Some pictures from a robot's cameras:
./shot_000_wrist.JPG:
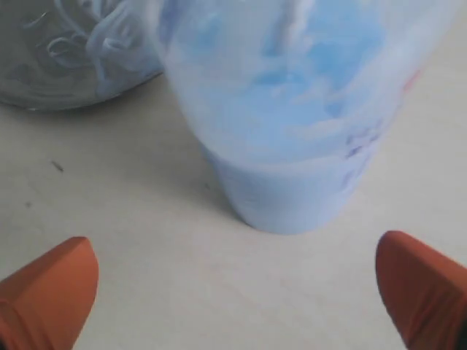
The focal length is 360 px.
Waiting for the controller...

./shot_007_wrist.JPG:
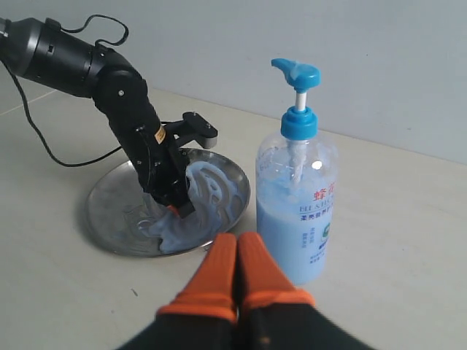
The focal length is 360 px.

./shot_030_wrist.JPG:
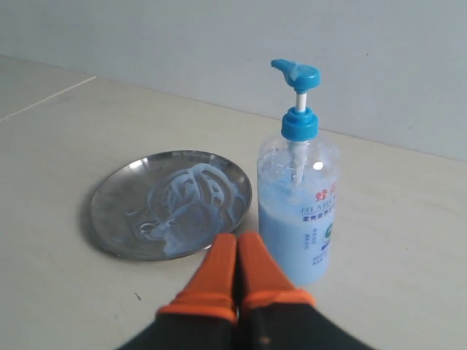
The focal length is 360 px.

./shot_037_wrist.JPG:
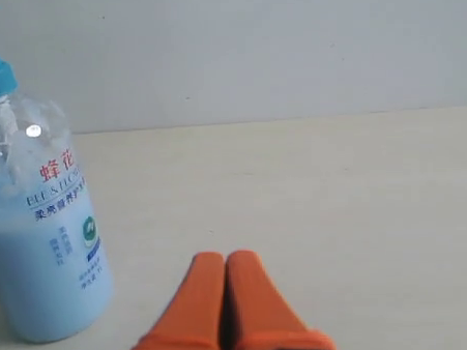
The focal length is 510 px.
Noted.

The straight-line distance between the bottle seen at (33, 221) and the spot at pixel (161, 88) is 15.1 inches.
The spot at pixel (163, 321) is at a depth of 3.4 inches.
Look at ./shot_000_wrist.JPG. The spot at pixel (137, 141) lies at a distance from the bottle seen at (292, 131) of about 7.6 inches.
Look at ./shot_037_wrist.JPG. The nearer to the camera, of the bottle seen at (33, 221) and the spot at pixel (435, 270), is the bottle seen at (33, 221).
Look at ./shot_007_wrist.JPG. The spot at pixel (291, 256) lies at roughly 16.4 inches from the camera.
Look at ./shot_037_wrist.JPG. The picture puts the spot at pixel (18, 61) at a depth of 27.2 inches.
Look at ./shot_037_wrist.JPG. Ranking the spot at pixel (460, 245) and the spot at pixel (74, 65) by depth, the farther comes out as the spot at pixel (74, 65).
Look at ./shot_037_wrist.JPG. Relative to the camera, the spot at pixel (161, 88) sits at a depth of 27.7 inches.
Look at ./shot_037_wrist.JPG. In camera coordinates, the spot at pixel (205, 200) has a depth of 22.1 inches.
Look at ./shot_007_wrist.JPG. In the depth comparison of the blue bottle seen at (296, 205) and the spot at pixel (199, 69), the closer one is the blue bottle seen at (296, 205).
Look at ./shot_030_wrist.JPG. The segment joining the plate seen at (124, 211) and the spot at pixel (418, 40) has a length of 21.3 inches.
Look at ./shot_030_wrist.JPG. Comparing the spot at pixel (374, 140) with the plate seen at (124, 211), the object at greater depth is the spot at pixel (374, 140).
